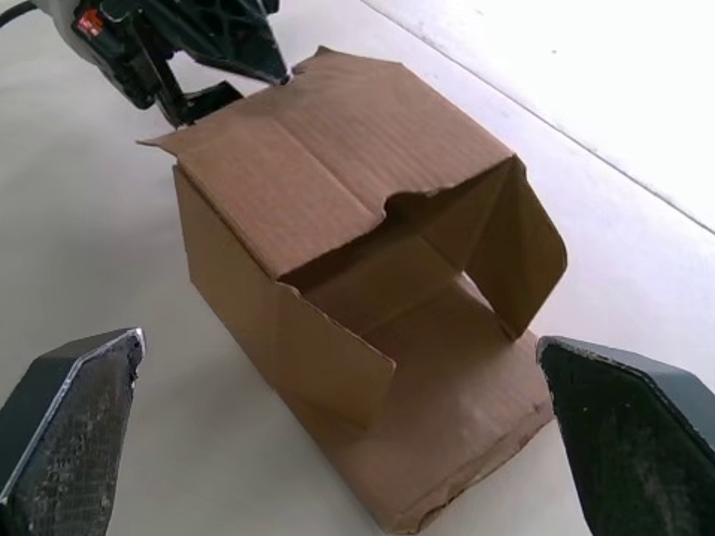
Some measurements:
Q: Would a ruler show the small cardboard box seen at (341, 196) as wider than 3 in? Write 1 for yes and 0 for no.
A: 1
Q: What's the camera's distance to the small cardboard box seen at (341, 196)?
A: 181 mm
